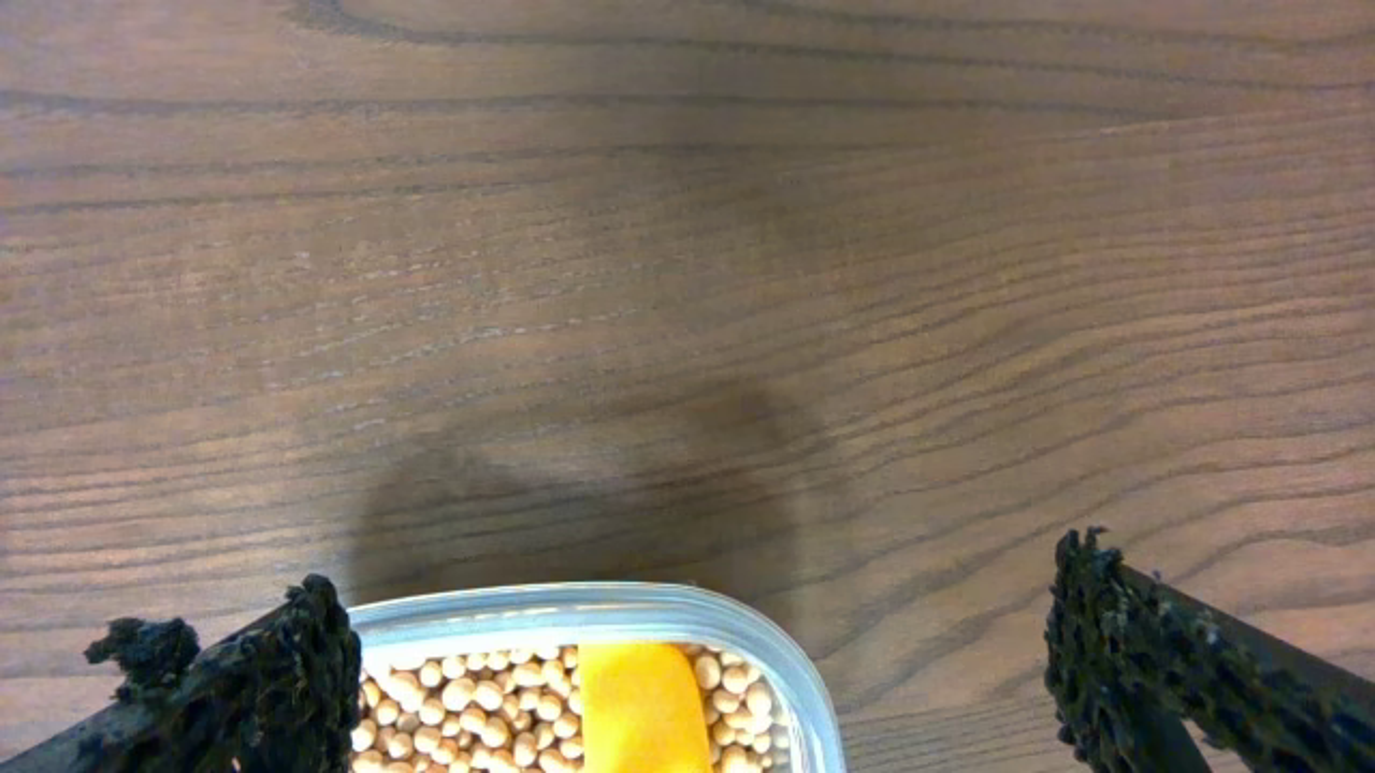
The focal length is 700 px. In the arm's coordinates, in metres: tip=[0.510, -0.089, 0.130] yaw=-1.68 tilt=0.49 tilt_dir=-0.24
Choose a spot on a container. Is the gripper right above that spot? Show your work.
Container: at (570, 613)
Going straight down, the gripper lands at: (654, 510)
Error right in the image ≈ -0.021 m
Error up in the image ≈ -0.015 m
Image right, in the arm's axes = (cos(yaw), sin(yaw)) = (cos(-1.68), sin(-1.68)) = (-0.109, -0.994)
Image up, in the arm's axes = (-sin(yaw), cos(yaw)) = (0.994, -0.109)
Move = error right × image right + error up × image up = -0.021 × (-0.109, -0.994) + (-0.015) × (0.994, -0.109) = (-0.013, 0.023) m
Goal = tip + move = (0.510, -0.089) + (-0.013, 0.023) = (0.497, -0.066) m
Length of the move = √((-0.013)² + 0.023²) = 0.026 m
Lined up (within 0.02 m)? 0.026 ≥ 0.02, so no
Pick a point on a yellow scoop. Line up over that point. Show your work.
Yellow scoop: at (641, 698)
Going straight down, the gripper lands at: (654, 510)
Error right in the image ≈ -0.004 m
Error up in the image ≈ -0.038 m
Image right, in the arm's axes = (cos(yaw), sin(yaw)) = (cos(-1.68), sin(-1.68)) = (-0.109, -0.994)
Image up, in the arm's axes = (-sin(yaw), cos(yaw)) = (0.994, -0.109)
Move = error right × image right + error up × image up = -0.004 × (-0.109, -0.994) + (-0.038) × (0.994, -0.109) = (-0.037, 0.008) m
Goal = tip + move = (0.510, -0.089) + (-0.037, 0.008) = (0.473, -0.081) m
Length of the move = √((-0.037)² + 0.008²) = 0.038 m
Lined up already (within 0.02 m)? 0.038 ≥ 0.02, so no
